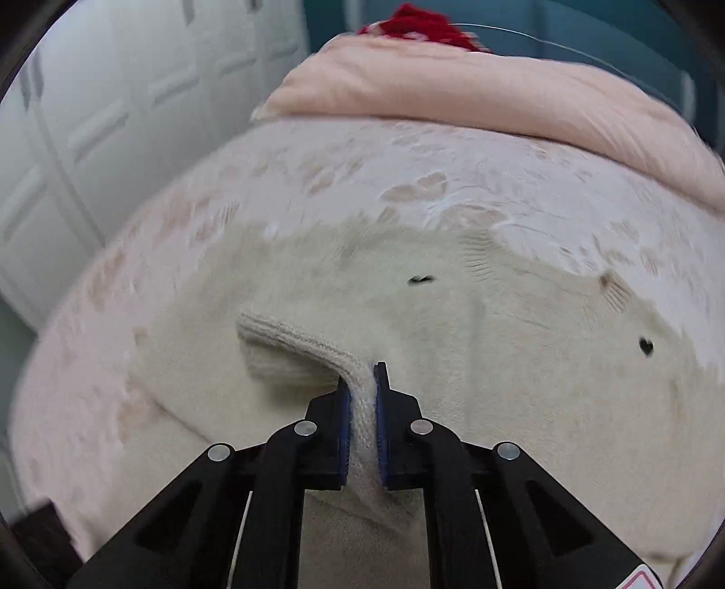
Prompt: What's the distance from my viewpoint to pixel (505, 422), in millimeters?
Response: Roughly 144 millimeters

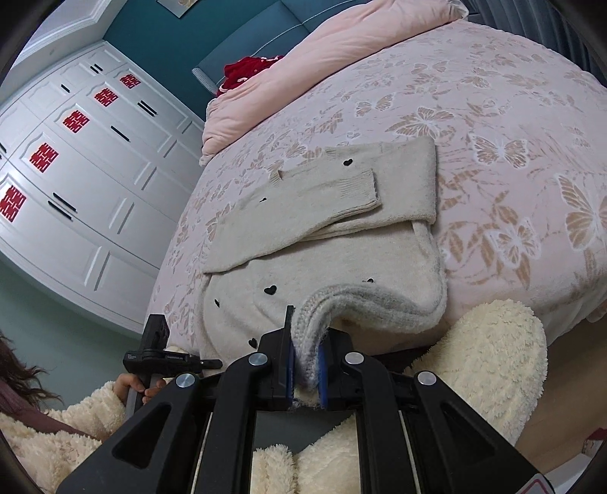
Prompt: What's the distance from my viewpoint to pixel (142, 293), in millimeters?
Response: Roughly 1227 millimeters

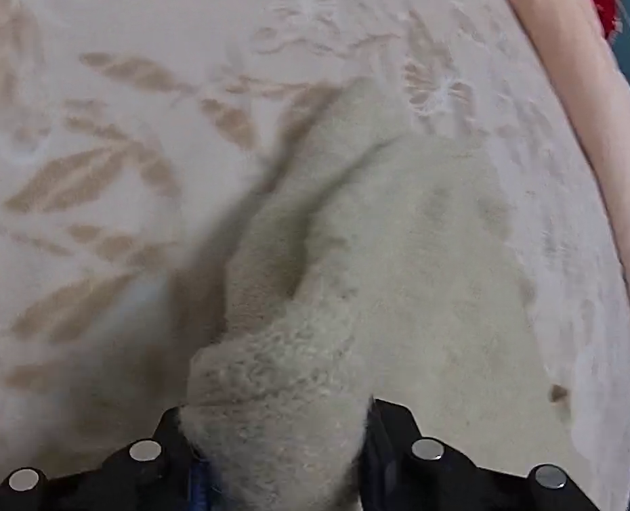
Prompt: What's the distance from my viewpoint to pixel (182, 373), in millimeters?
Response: Roughly 123 millimeters

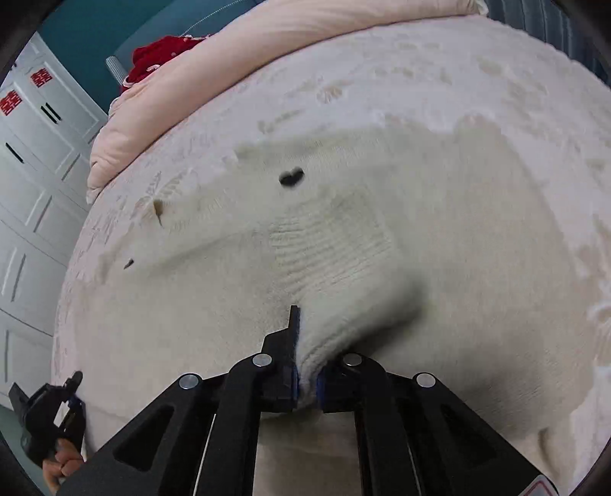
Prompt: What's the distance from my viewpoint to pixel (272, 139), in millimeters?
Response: Roughly 234 millimeters

